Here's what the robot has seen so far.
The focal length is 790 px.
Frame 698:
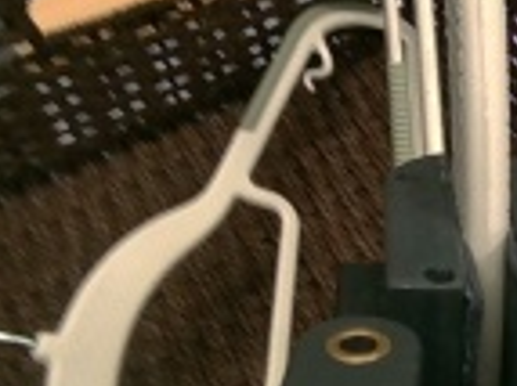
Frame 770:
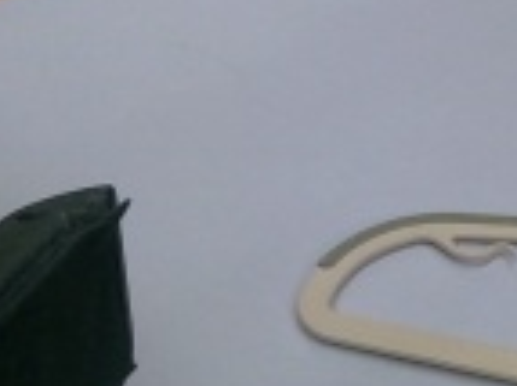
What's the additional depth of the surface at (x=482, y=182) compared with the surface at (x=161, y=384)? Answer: Around 6.2 cm.
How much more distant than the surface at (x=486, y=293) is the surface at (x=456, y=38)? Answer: Around 12.4 cm.
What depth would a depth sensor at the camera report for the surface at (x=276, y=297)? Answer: Around 28.9 cm.
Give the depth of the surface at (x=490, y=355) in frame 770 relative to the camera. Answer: Around 26.2 cm.
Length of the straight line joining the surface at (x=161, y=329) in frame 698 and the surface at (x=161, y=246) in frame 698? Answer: Around 7.4 cm.
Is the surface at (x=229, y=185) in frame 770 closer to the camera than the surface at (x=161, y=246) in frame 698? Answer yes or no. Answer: No.
